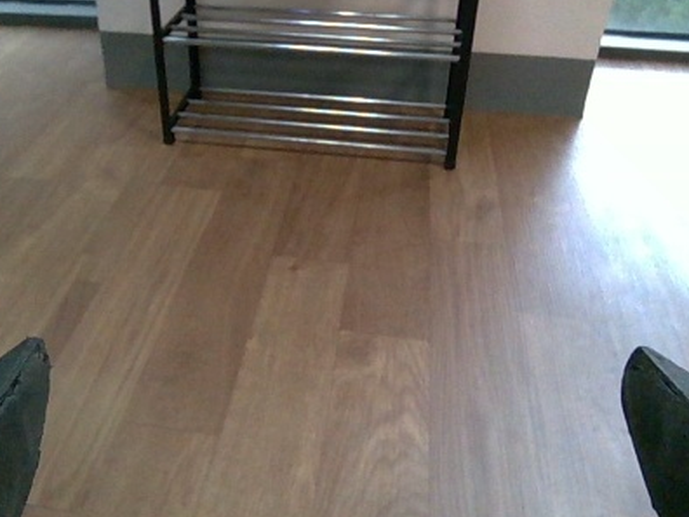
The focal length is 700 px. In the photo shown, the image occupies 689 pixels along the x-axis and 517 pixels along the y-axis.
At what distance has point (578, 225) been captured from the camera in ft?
3.38

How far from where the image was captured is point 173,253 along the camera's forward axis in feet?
3.07

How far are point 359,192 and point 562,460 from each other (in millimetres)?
506

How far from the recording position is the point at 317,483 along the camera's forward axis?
67.6 centimetres

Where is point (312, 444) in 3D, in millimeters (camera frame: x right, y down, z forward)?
(-34, 186, 709)

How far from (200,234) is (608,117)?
2.600ft

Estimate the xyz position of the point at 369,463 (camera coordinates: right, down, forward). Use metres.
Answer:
(0.023, 0.199, 0.696)

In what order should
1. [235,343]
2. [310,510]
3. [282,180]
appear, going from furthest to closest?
[282,180] → [235,343] → [310,510]

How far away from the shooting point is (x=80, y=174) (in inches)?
42.62

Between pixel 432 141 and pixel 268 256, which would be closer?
pixel 268 256

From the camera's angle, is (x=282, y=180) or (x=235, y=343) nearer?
(x=235, y=343)

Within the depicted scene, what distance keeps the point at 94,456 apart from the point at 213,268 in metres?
0.30

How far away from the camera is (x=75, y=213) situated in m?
1.00

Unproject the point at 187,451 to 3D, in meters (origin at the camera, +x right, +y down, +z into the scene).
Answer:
(-0.158, 0.193, 0.695)

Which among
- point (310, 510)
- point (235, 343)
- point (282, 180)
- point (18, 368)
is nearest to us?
point (18, 368)

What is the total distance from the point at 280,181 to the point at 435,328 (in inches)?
14.74

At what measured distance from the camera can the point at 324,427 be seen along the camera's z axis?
72.6 centimetres

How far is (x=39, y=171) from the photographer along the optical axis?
3.565 ft

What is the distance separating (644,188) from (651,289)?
0.25 meters

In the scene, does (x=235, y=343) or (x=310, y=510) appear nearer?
(x=310, y=510)

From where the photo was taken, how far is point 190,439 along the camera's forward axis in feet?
2.32

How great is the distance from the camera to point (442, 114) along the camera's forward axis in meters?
1.26

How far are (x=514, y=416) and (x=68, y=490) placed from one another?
451mm
